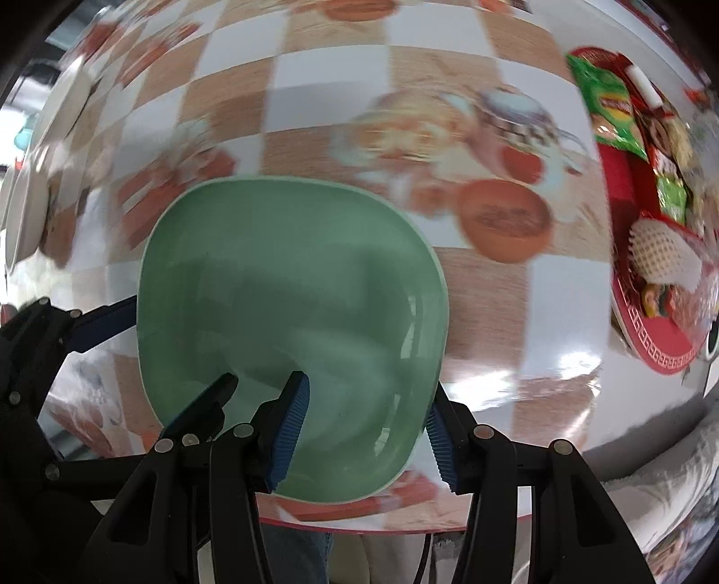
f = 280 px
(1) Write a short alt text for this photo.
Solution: A black robotic gripper reaches over a green dish on a checkered tablecloth.
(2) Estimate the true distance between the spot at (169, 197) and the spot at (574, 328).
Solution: About 251 mm
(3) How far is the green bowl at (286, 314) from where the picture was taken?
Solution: About 129 mm
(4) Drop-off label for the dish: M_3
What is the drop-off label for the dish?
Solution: The drop-off label for the dish is M_3.
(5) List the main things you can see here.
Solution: In view are a green dish, black gripper fingers, a checkered tablecloth, white bowls at the left edge, and a red tray of packaged items.
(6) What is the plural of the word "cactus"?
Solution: The plural of "cactus" is "cacti" or "cactuses".
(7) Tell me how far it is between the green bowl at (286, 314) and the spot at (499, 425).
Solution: About 128 mm
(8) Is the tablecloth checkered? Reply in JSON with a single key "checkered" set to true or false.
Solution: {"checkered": true}
